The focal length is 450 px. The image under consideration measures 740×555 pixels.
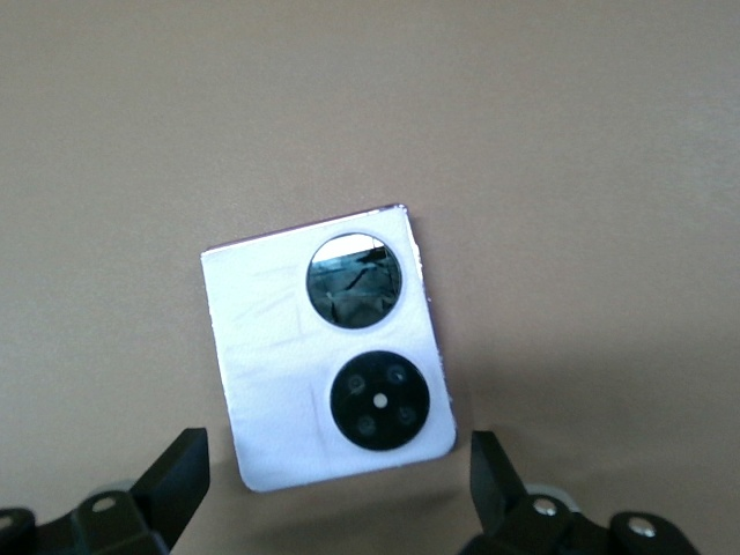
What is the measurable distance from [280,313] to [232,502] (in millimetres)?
73

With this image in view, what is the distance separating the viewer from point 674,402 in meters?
0.151

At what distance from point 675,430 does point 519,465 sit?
0.177ft

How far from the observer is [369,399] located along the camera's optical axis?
14.4 centimetres

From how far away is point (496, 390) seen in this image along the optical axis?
0.516ft

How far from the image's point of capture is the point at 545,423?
0.507 feet

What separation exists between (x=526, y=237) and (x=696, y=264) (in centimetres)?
5.9

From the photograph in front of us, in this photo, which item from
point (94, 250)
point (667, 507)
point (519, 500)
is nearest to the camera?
point (519, 500)

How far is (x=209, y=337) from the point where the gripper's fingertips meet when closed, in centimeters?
6.4

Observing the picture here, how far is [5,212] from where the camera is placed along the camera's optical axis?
183mm

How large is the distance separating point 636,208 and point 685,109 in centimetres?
4.2

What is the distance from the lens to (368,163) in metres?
0.171

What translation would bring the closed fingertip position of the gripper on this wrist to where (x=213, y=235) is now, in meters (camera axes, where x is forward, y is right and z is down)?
(0.010, -0.051, -0.077)

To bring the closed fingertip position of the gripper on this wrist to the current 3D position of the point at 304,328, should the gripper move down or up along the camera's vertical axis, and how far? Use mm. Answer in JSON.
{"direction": "up", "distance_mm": 43}

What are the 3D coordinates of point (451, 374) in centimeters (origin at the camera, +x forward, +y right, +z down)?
(15.9, 2.8, 3.4)

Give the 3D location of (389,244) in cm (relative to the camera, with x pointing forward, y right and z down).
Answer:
(15.0, 0.5, -1.2)

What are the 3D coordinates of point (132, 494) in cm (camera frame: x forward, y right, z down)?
(11.2, -6.1, 5.4)

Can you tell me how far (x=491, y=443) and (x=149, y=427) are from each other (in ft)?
0.408

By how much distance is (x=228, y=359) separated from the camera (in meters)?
0.150

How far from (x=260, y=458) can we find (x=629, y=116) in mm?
179

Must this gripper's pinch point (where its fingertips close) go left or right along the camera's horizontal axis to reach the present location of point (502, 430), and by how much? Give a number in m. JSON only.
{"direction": "right", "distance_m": 0.056}

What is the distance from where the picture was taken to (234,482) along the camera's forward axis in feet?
0.531

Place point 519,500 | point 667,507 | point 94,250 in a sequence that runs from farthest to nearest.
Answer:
1. point 94,250
2. point 667,507
3. point 519,500

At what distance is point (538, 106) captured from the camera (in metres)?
0.167

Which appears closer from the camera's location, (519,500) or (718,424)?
(519,500)

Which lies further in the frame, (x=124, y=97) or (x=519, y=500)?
(x=124, y=97)

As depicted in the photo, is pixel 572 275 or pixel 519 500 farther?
pixel 572 275
